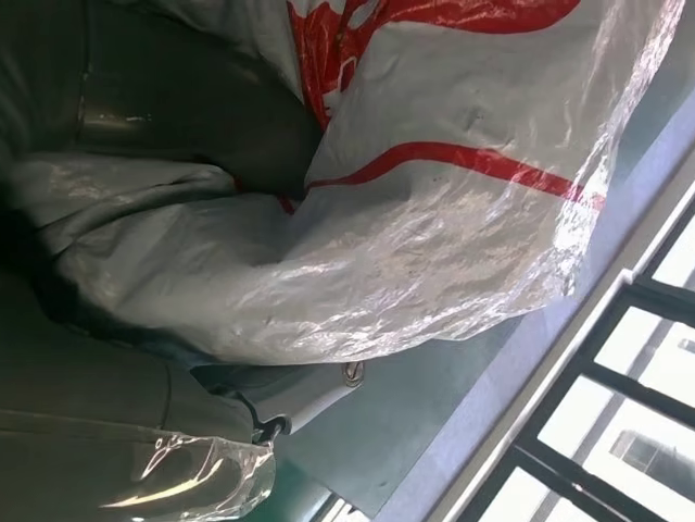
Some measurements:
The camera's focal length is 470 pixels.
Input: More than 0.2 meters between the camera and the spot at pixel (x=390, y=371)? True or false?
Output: true
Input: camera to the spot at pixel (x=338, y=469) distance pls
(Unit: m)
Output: Approximately 0.389 meters.
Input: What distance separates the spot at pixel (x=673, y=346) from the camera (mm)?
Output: 1834 millimeters or so.
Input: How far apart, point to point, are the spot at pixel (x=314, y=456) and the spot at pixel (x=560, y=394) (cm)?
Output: Close to 188.3 centimeters.
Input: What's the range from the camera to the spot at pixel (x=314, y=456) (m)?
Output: Around 0.364 meters.
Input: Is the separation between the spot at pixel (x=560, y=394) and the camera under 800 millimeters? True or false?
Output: false
